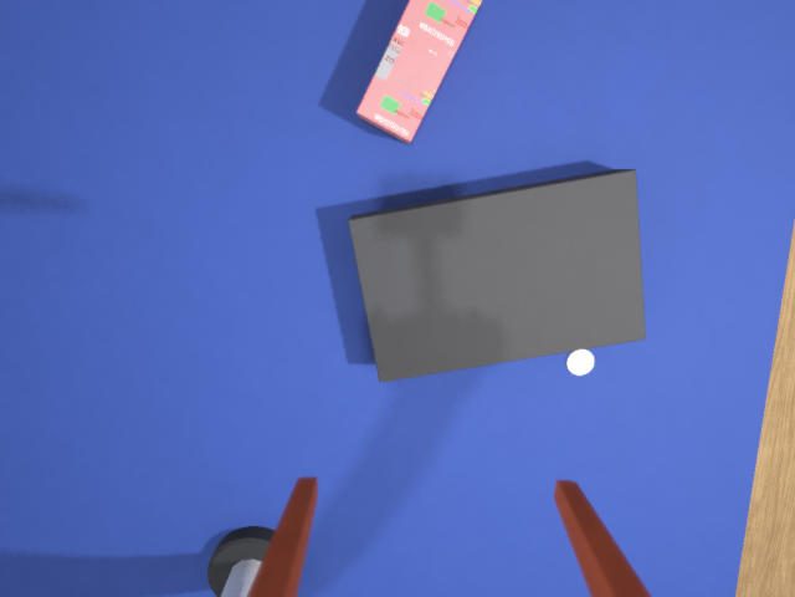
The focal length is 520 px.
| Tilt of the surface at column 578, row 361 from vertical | 90 degrees |
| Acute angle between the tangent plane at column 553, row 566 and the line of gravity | 90 degrees |
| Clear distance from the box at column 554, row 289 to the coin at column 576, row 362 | 0.6 inches |
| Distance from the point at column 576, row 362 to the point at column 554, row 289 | 3.8 inches |
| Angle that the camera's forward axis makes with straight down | 14 degrees |
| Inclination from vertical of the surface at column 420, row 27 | 90 degrees |
